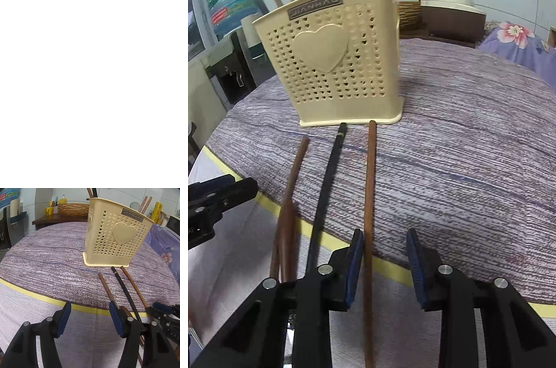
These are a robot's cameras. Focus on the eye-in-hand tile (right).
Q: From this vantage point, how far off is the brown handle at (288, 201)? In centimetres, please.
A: 15.3 centimetres.
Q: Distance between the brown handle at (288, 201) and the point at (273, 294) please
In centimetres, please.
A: 10.6 centimetres.
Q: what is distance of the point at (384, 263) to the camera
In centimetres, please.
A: 11.9 centimetres.
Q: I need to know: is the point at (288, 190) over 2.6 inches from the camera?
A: Yes.
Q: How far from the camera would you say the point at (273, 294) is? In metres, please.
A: 0.057 metres.
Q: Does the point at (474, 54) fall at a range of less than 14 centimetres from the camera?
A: No.
